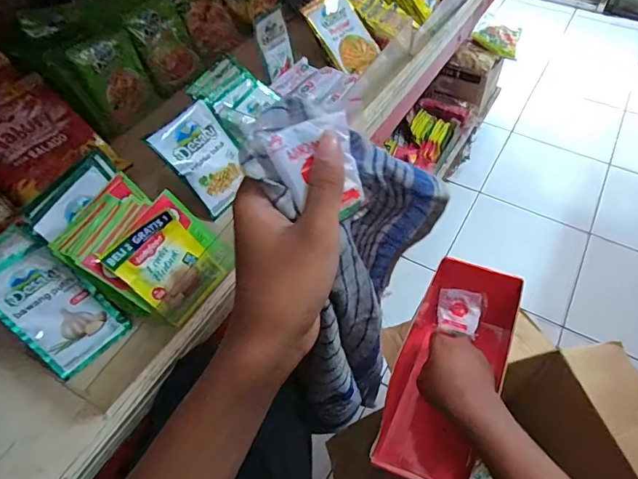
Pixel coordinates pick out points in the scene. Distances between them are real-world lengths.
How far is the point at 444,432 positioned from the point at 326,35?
22.03 inches

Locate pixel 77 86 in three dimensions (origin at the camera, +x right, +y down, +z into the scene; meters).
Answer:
(-0.269, -0.174, 0.536)

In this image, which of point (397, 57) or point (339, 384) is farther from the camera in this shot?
point (397, 57)

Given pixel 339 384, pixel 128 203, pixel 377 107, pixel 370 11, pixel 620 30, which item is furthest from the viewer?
pixel 620 30

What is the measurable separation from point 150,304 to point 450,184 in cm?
96.5

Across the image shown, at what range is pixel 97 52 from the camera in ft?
1.796

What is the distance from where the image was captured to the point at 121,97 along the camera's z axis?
58.9 centimetres

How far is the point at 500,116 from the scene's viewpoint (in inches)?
53.71

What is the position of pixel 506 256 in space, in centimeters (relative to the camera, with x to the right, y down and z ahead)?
(47.2, 4.4, 103.8)

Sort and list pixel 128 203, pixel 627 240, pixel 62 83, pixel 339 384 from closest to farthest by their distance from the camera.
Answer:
pixel 339 384
pixel 128 203
pixel 62 83
pixel 627 240

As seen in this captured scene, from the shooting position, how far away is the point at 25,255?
0.401 meters

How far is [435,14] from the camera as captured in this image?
696mm

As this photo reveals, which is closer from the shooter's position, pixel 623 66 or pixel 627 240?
pixel 627 240

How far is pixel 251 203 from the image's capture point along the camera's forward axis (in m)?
0.262

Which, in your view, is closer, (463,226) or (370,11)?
(370,11)

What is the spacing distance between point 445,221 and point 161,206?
0.848m

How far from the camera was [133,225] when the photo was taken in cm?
40.1

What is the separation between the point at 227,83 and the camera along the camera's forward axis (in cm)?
55.1

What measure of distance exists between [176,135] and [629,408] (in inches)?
25.86

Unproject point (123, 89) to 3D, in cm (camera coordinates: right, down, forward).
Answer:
(-24.2, -18.8, 58.9)

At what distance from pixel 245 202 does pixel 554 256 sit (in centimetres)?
97.3

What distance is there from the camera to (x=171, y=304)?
420mm

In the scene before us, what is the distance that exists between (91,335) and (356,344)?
234mm
